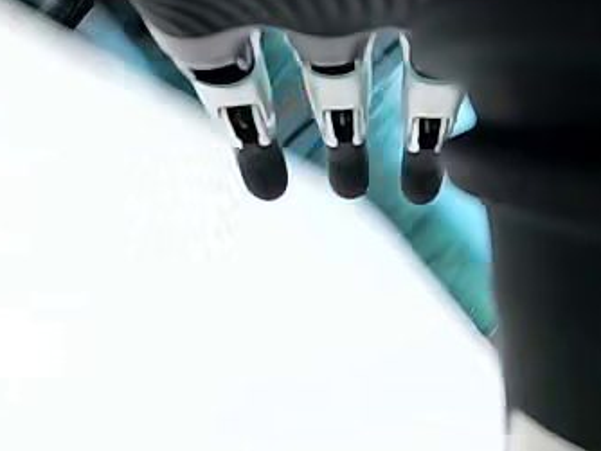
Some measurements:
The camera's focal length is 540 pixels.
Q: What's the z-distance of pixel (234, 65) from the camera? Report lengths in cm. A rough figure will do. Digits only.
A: 13
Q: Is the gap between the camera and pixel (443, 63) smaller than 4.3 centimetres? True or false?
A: False.
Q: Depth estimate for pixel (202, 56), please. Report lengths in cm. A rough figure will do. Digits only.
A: 11
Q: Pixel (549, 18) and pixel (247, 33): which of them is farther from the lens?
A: pixel (247, 33)
